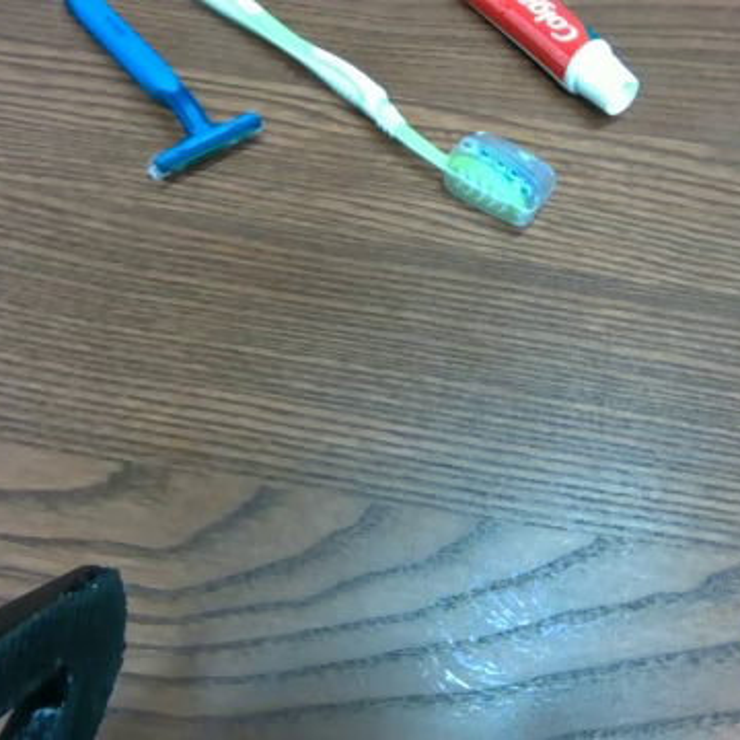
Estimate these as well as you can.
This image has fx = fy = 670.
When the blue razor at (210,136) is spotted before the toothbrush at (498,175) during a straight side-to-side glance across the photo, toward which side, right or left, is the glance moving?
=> Right
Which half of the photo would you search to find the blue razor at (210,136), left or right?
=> Left
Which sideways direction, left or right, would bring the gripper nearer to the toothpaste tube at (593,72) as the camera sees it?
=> Right
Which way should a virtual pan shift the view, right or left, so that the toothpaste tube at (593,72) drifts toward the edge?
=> Left
